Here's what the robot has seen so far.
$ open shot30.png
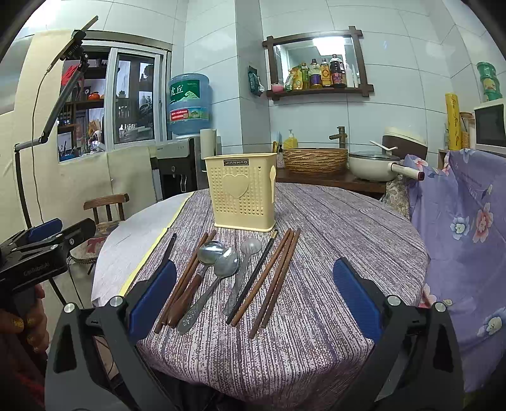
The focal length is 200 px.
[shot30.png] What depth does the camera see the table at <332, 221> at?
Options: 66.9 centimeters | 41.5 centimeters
41.5 centimeters
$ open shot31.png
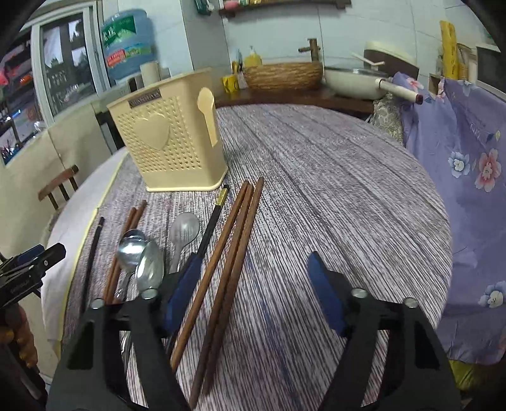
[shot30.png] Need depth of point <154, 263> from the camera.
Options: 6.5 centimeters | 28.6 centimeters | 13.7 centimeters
28.6 centimeters
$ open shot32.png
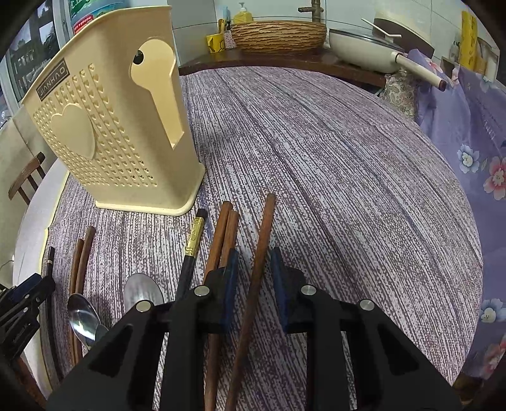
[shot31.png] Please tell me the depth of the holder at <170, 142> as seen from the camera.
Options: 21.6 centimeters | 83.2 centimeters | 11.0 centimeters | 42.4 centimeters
21.6 centimeters
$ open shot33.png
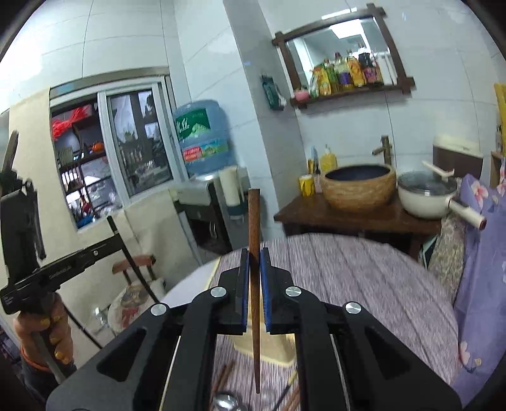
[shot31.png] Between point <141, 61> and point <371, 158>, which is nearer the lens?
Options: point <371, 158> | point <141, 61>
point <371, 158>
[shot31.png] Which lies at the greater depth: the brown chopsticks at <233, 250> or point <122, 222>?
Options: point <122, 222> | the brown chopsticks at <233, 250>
point <122, 222>
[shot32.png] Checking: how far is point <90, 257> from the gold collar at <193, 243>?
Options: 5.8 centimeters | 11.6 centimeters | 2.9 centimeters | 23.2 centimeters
11.6 centimeters
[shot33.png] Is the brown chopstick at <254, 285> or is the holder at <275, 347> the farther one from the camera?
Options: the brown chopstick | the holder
the holder
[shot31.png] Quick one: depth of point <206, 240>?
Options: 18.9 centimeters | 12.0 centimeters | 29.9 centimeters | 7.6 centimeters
18.9 centimeters
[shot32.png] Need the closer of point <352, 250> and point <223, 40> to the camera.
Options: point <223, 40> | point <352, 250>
point <352, 250>
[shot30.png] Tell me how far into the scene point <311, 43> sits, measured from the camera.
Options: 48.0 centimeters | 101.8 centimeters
101.8 centimeters
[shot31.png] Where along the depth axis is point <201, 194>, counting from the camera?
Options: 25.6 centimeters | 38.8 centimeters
25.6 centimeters
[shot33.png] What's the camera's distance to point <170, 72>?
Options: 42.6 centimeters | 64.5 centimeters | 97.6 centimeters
97.6 centimeters
